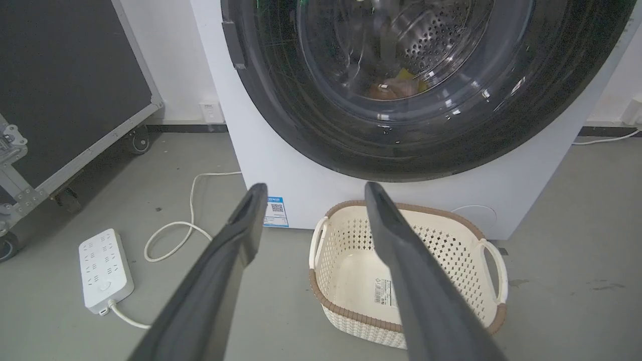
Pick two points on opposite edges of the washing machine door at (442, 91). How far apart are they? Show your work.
Real size ≈ 46.8 cm
Endpoints: (247, 91), (582, 91)
Size in pixels = 582 − 247 = 335 px
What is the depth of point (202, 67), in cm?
98.6
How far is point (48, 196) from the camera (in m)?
0.666
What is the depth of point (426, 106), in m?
0.419
